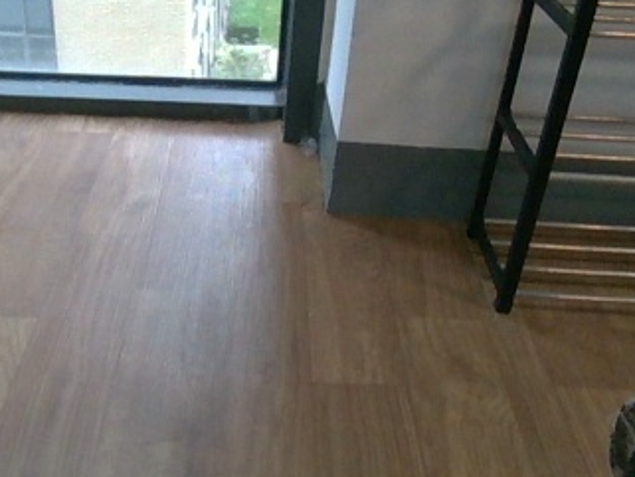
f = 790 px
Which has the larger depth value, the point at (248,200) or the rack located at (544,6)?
point at (248,200)
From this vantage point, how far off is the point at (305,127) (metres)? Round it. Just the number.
1.38
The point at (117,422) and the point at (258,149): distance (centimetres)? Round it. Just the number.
66
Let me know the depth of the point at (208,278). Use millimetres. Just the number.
1001
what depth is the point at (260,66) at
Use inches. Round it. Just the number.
62
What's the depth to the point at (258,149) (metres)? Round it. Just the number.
1.34
